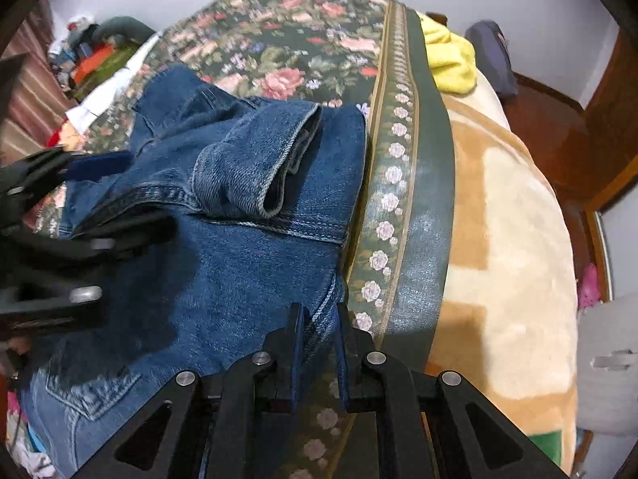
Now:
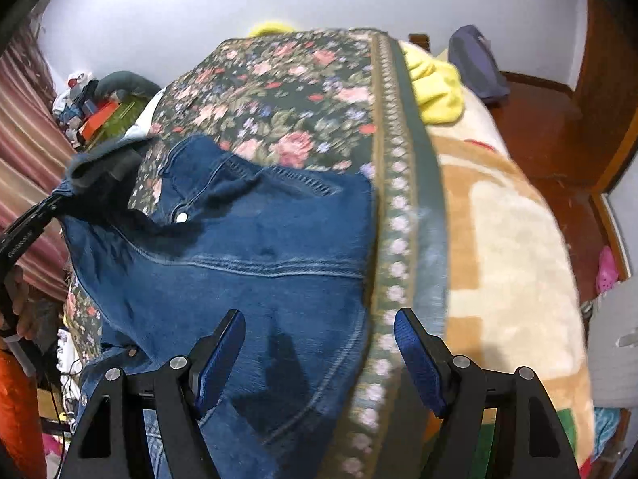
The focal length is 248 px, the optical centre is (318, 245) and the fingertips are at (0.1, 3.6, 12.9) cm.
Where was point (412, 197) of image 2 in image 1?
[412, 148]
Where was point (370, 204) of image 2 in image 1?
[362, 145]
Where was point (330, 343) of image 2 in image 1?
[289, 319]
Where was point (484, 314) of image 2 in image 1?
[489, 302]
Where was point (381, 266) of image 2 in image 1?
[366, 224]
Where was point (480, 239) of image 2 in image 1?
[492, 211]
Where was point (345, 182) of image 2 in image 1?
[333, 116]
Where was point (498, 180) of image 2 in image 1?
[513, 154]
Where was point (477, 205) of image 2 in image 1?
[491, 171]
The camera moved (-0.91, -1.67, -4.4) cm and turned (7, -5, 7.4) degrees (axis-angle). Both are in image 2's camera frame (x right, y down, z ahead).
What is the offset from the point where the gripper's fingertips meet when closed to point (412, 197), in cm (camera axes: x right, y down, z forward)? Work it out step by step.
Match in image 1: (412, 148)
Lens distortion: too large to triangulate
Depth by eye ≈ 19.6 cm
Right of the camera ≈ 7.9 cm
Down from the camera ≈ -4.1 cm
From the fingertips = (right, down, depth) - fingertips = (7.9, -4.1, 19.6) - (0.1, 3.6, 12.9) = (7.8, -7.7, 6.7) cm
Between the fingers? no
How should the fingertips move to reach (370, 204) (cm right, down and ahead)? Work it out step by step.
Match in image 1: (362, 145)
Lens distortion: too large to triangulate
Depth by eye ≈ 18.9 cm
Right of the camera ≈ 4.1 cm
Down from the camera ≈ -3.2 cm
From the fingertips = (right, down, depth) - fingertips = (4.1, -3.2, 18.9) - (0.1, 3.6, 12.9) = (4.0, -6.8, 6.0) cm
Between the fingers? no
